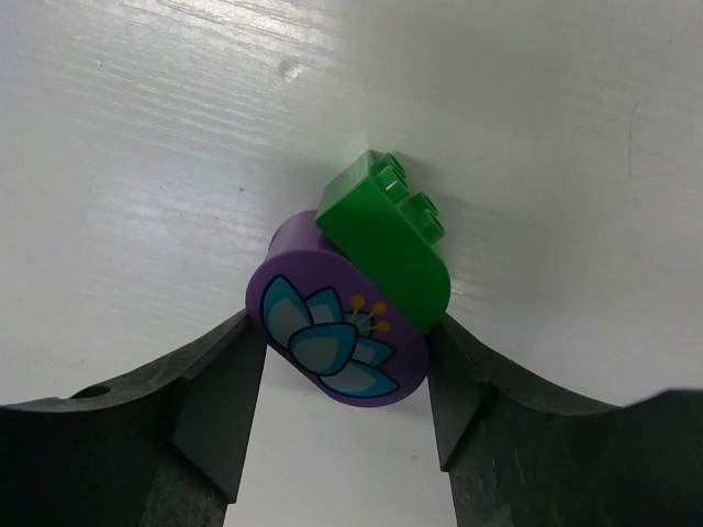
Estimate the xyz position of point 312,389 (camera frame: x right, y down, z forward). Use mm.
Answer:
(-20, 53, 177)

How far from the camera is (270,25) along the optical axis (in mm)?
119

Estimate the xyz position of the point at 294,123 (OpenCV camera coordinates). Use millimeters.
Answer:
(-20, -41, 130)

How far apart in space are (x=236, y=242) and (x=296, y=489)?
0.428 ft

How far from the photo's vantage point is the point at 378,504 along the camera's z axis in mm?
210

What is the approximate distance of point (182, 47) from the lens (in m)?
0.122

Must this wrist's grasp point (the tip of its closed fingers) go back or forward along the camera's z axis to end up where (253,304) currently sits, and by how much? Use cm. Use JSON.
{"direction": "back", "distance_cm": 2.4}

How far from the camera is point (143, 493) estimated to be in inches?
2.64

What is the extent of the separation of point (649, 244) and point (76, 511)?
16.7cm

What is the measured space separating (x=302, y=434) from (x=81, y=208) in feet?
0.409

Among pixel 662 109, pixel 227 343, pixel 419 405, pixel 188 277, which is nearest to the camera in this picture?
pixel 227 343

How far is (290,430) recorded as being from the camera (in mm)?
188

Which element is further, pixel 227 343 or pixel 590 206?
pixel 590 206

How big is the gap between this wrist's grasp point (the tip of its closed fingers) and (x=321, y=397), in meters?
0.050

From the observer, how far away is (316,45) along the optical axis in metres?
0.121

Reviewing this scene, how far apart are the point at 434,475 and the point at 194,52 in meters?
0.196

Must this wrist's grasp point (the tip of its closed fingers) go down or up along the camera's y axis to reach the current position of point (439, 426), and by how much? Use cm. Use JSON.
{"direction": "down", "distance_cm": 2.6}

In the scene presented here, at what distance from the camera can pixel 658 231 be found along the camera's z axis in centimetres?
14.4

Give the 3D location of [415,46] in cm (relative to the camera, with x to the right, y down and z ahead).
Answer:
(1.5, -6.0, 12.0)

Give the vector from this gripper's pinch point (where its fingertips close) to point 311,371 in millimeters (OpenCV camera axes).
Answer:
(-10, 15, -15)

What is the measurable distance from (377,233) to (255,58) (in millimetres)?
62

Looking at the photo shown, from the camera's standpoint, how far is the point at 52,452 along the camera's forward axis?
4.9 centimetres

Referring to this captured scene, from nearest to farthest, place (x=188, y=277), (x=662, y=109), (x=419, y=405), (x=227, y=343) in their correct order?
(x=227, y=343)
(x=662, y=109)
(x=188, y=277)
(x=419, y=405)

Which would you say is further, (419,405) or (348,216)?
(419,405)

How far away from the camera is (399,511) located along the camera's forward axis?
212 millimetres

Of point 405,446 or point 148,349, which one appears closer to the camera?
point 148,349

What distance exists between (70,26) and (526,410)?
14.9 cm
